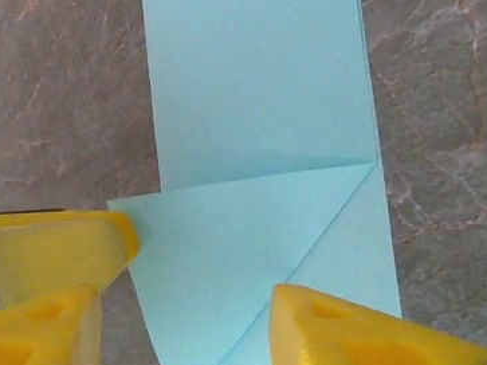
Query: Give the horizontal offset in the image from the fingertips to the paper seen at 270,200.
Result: 28 millimeters to the right.
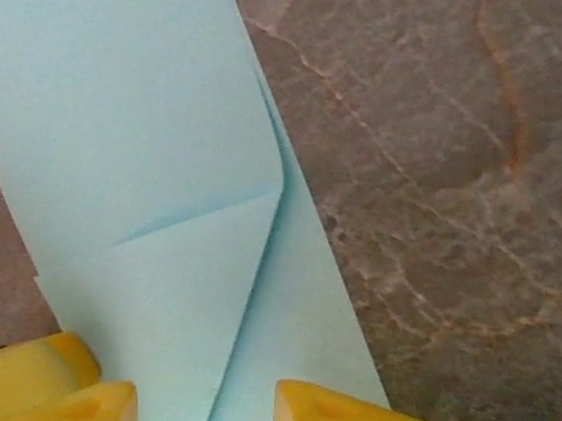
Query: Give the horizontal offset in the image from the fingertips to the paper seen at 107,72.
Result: 20 millimeters to the left.
